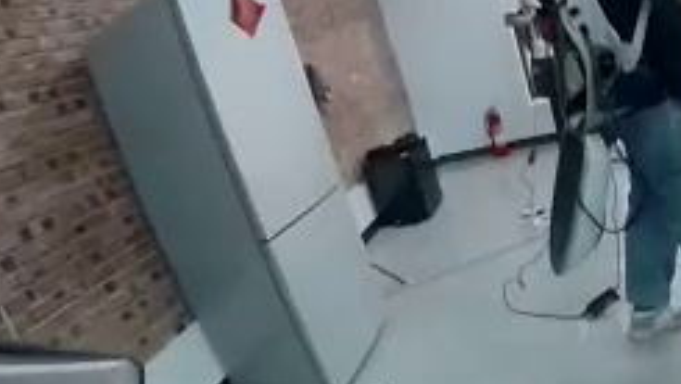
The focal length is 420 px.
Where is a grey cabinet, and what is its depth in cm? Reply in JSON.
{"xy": [237, 182], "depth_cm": 116.2}
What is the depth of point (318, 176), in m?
1.476
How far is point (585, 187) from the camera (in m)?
1.031
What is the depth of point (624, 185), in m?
2.378
